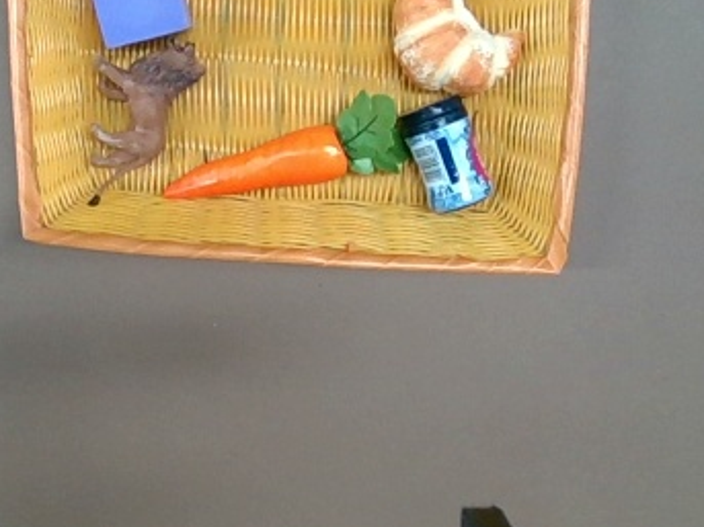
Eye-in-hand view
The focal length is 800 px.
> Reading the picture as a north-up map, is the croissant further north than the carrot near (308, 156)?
yes
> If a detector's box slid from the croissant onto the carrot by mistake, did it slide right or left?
left
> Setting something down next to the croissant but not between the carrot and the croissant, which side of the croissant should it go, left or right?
right
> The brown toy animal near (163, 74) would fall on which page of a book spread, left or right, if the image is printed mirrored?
right
